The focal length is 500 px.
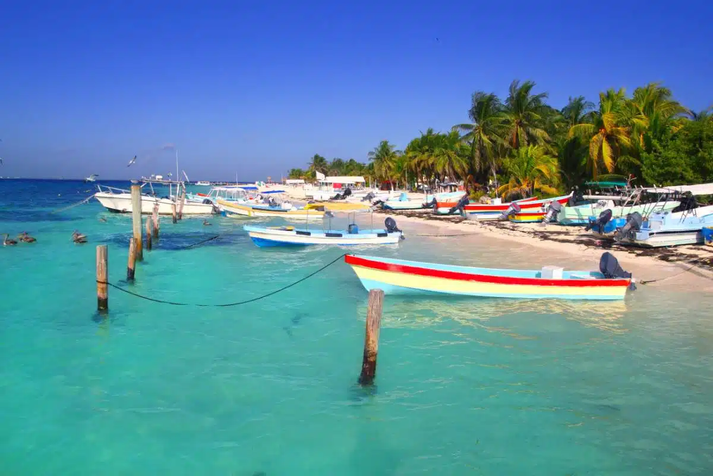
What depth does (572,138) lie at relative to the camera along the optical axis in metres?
33.5

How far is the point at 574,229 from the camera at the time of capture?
86.2ft

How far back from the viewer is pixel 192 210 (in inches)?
1821

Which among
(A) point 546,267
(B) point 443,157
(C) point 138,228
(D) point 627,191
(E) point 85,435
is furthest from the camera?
(B) point 443,157

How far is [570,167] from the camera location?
34.9m

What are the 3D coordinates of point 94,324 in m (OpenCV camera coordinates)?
(-6.61, 2.18, 12.50)

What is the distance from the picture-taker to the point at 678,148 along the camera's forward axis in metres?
25.3

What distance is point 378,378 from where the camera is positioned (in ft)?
30.4

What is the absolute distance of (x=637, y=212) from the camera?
21.1 m

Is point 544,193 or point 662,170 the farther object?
point 544,193

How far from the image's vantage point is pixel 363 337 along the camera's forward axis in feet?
37.7

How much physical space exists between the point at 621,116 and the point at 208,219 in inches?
1246

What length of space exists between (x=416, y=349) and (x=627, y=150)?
79.5ft

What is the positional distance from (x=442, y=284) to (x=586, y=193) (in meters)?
24.6

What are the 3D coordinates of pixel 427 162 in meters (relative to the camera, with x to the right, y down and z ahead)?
(7.68, -8.13, 53.59)

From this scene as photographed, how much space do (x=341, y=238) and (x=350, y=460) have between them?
16.6 meters

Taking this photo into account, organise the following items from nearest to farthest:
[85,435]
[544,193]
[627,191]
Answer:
1. [85,435]
2. [627,191]
3. [544,193]

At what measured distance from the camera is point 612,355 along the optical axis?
10.1m

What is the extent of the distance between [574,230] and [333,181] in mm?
52717

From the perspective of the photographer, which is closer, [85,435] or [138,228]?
[85,435]

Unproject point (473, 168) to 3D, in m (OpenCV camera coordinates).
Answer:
(10.93, -6.45, 46.12)

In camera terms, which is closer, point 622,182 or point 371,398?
point 371,398

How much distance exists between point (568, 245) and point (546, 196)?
1366 cm
